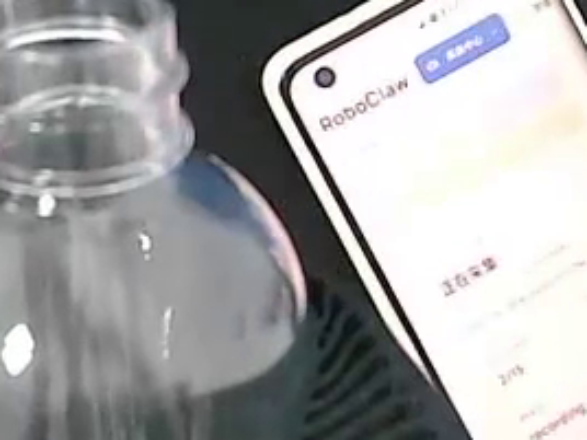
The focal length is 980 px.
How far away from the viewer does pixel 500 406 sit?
0.249m

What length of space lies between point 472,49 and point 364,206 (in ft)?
0.157

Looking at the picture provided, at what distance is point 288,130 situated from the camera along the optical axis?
0.237 metres

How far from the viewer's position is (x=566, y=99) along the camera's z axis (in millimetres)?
254

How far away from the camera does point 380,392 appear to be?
109mm

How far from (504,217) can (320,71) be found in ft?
0.190

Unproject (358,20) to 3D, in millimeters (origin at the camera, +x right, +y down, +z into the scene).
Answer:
(16, -48, 241)

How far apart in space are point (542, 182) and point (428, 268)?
36 millimetres

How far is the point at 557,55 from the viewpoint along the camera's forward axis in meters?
0.253

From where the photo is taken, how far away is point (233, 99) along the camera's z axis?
0.233m

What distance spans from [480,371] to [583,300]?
0.032 metres

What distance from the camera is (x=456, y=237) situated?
0.809 ft

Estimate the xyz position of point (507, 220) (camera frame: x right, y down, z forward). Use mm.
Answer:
(52, 0, 250)

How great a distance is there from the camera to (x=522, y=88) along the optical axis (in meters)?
0.251

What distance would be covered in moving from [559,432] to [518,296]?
3.4cm

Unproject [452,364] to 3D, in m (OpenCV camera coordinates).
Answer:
(0.038, 0.035, 0.246)

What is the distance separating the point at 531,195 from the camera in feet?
0.826
